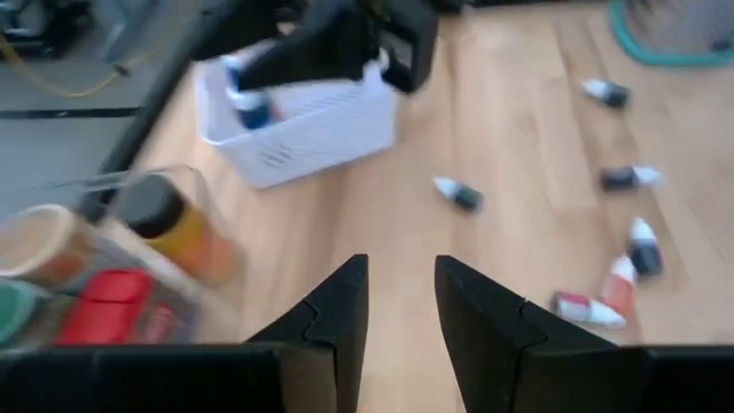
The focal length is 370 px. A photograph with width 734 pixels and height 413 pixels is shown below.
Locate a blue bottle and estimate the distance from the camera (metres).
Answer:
[248,106], 0.351 metres

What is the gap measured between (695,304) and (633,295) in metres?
0.04

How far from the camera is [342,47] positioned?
0.23 m

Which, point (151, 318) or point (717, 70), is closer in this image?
point (151, 318)

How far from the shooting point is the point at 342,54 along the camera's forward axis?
0.764 ft

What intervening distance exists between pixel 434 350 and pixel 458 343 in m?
0.22

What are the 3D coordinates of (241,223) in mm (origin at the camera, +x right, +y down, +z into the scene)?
(-134, 14, 386)

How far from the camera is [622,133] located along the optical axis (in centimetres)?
38.4

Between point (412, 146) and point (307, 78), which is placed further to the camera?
point (412, 146)

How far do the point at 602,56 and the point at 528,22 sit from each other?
4.46 inches

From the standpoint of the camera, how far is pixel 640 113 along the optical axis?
0.40 meters

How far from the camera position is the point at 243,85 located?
0.695ft

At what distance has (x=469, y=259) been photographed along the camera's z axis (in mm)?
331

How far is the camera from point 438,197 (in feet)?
1.22

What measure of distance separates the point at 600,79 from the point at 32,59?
3.14 metres

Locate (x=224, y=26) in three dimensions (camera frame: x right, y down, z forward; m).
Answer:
(-0.091, -0.114, 0.230)

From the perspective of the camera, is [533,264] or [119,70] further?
[119,70]

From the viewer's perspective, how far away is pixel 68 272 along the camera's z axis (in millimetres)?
263
